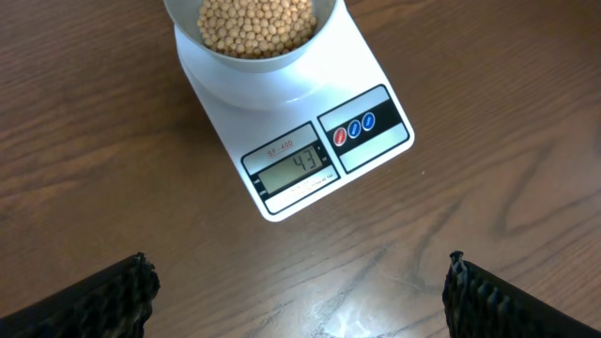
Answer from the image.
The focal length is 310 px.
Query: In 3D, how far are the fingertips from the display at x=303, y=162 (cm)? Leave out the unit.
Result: 16.7
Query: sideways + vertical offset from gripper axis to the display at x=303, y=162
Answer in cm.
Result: right: 0.1, down: 3.6
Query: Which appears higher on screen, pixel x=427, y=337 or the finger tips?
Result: the finger tips
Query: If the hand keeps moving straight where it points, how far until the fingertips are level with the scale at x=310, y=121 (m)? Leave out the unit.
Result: 0.179
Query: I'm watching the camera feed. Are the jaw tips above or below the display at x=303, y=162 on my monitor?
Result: below
